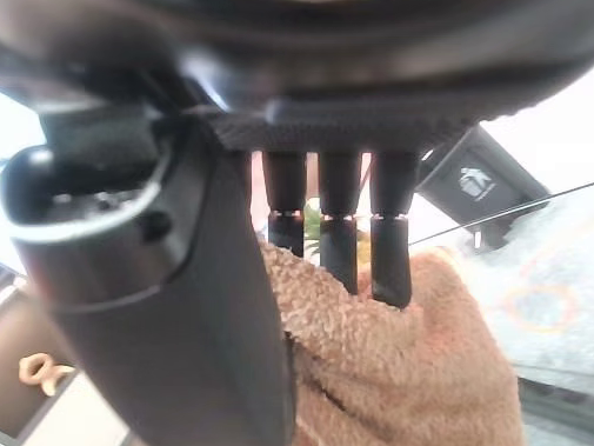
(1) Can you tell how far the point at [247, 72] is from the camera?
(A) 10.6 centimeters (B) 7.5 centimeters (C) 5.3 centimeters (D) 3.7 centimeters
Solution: C
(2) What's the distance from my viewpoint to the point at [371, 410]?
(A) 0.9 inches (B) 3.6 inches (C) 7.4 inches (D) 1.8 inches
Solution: B
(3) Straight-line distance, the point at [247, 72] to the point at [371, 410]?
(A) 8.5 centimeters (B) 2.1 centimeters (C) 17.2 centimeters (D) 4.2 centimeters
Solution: A
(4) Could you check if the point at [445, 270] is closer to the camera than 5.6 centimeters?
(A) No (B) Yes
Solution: A
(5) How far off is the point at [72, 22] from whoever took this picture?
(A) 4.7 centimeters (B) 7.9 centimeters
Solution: A
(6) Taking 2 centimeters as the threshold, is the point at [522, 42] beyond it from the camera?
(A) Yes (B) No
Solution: A
